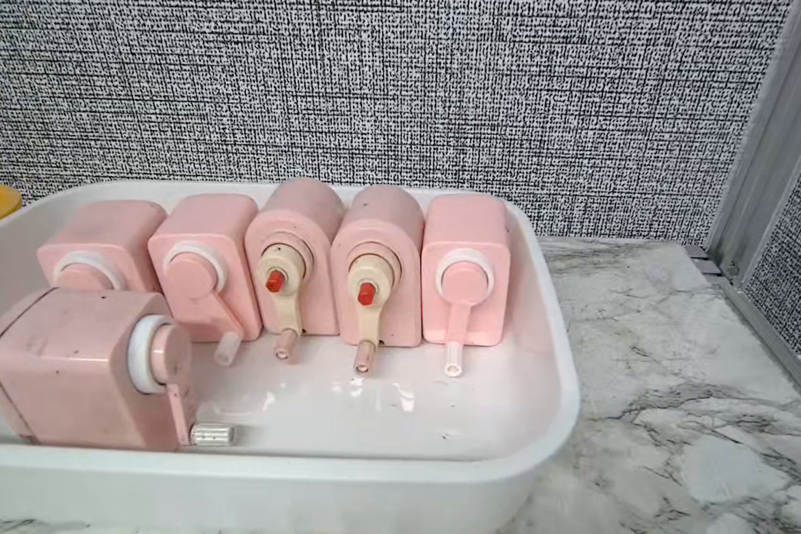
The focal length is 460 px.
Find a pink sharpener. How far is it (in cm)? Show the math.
Position in the image: (465, 241)
Opposite edges: (421, 285), (507, 285)
Size in the image = 507 - 421 = 86 px
Physical size: about 5.2 cm
Depth = focal length * physical size / size in the image = 460 * 5.2 / 86 = 27.8 cm
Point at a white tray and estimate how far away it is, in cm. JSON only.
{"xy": [410, 433], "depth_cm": 26.3}
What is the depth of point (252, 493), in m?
0.17
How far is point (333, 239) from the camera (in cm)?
27.6
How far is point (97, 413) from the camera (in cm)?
20.9
